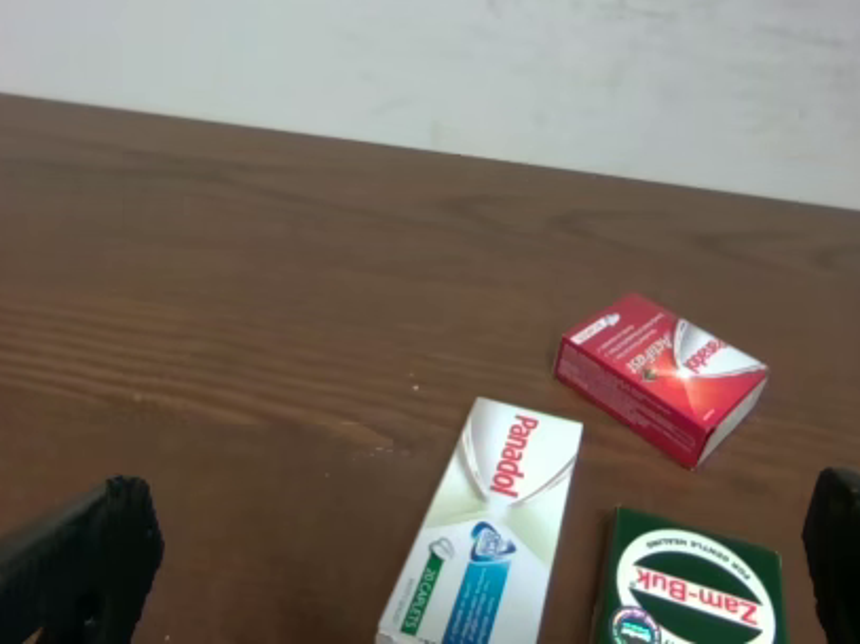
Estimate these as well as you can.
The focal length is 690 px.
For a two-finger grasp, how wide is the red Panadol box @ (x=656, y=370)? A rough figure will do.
Best guess: 9 cm.
